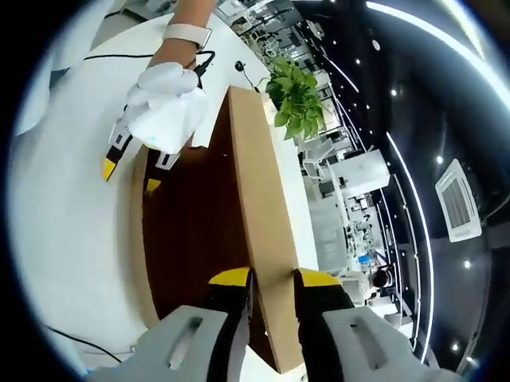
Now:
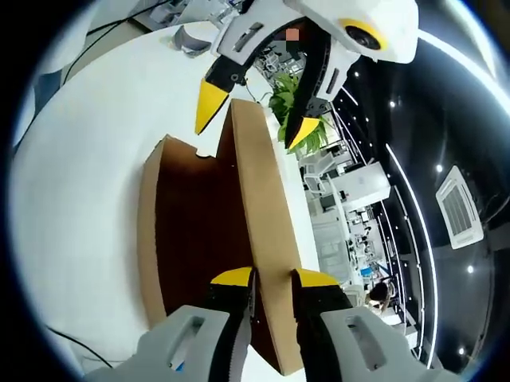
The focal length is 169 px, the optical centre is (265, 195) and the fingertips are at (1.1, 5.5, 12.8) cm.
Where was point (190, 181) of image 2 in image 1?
[181, 172]
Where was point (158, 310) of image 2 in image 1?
[148, 302]
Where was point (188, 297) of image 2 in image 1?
[180, 288]
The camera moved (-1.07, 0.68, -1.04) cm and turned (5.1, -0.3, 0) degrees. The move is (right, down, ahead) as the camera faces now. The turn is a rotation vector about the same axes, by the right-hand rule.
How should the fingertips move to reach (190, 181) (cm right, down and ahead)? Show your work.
Match in image 1: (181, 172)
Lens distortion: small
With the camera's turn undone = (181, 172) rotated by (-5.1, 0.3, 0) degrees = (183, 187)
Disparity in x = 183 - 190 = -7 px, too small to triangulate
Estimated depth ~ 30.3 cm
Right of the camera ~ -14.4 cm
Down from the camera ~ -2.6 cm
Offset = (right, down, depth) - fingertips = (-14.4, -2.6, 30.3) - (1.1, 5.5, 12.8) = (-15.5, -8.1, 17.5) cm
Is that point where the fingertips would close? no
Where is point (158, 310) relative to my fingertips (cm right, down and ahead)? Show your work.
Match in image 1: (148, 302)
Lens distortion: too large to triangulate
Estimated depth ~ 13.8 cm
Right of the camera ~ -13.0 cm
Down from the camera ~ 14.1 cm
Offset = (right, down, depth) - fingertips = (-13.0, 14.1, 13.8) - (1.1, 5.5, 12.8) = (-14.1, 8.6, 1.0) cm
Is that point where the fingertips would close? no
